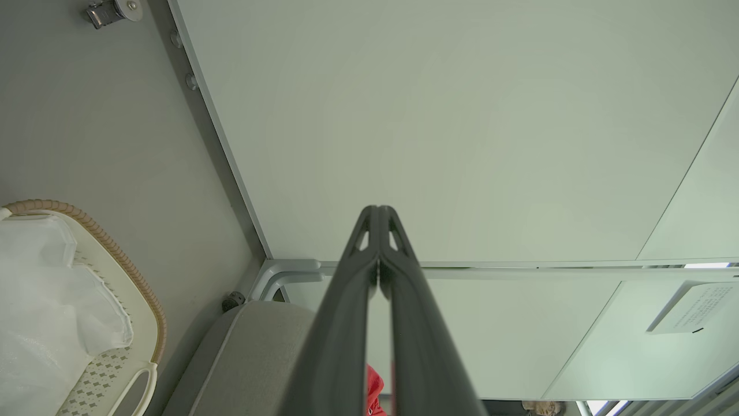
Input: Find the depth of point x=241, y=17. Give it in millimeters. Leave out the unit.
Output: 554
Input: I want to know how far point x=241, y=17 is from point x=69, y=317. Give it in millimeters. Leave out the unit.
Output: 602
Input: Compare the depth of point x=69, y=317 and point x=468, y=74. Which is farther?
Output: point x=468, y=74
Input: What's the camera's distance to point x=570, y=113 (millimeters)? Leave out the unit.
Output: 598
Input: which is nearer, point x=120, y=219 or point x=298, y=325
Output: point x=120, y=219
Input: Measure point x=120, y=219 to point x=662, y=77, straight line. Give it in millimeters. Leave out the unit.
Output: 1108
